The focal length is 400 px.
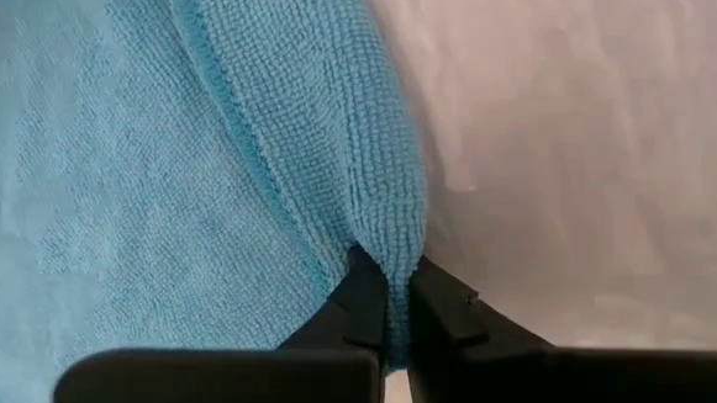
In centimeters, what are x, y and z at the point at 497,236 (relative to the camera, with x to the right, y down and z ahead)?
(3.7, 0.9, 10.6)

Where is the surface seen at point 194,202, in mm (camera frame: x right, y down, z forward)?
(-55, 0, 134)

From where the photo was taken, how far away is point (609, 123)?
0.096 m

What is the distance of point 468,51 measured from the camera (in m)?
0.104

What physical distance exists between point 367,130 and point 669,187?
0.073 meters

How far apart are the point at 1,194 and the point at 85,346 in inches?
2.77

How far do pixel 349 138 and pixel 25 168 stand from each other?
0.135 m

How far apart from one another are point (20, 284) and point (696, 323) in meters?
0.232

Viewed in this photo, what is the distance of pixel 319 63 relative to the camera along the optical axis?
0.112 metres

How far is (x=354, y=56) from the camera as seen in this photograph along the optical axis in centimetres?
10.8

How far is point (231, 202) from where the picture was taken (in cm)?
13.0

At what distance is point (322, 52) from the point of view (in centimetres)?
11.1

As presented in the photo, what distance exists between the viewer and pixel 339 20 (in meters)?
0.108

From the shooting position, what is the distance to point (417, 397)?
0.087 m

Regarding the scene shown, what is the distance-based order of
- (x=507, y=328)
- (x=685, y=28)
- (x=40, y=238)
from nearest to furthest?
(x=507, y=328) < (x=685, y=28) < (x=40, y=238)

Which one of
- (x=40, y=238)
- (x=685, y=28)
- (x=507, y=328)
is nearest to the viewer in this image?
(x=507, y=328)

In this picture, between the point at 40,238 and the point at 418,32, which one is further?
the point at 40,238

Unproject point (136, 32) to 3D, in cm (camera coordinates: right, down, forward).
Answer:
(-7.3, -5.6, 13.0)

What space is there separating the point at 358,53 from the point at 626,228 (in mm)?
80

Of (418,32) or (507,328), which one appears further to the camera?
(418,32)

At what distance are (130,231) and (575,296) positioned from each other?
0.143m

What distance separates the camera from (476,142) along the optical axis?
0.346ft

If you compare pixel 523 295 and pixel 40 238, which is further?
pixel 40 238
